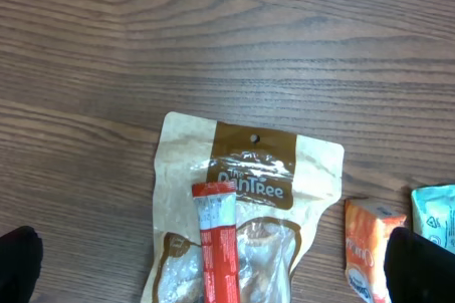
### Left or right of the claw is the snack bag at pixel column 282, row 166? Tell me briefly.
It's right for the snack bag at pixel column 282, row 166.

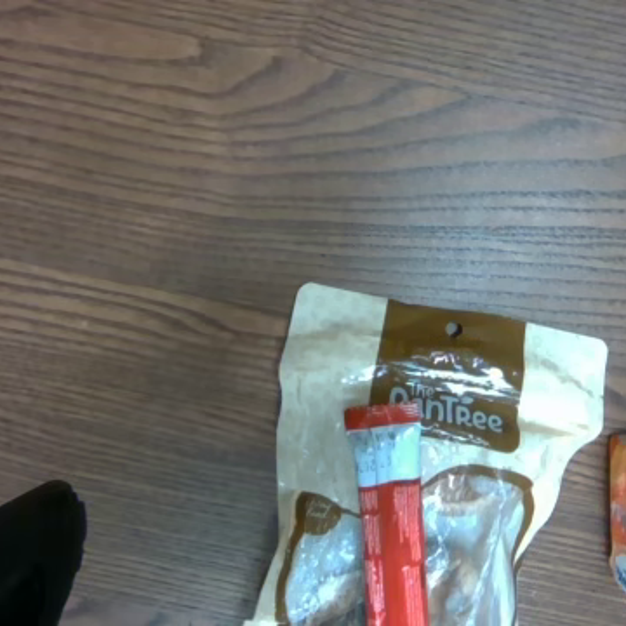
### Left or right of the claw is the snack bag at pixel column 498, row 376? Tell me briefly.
It's right for the snack bag at pixel column 498, row 376.

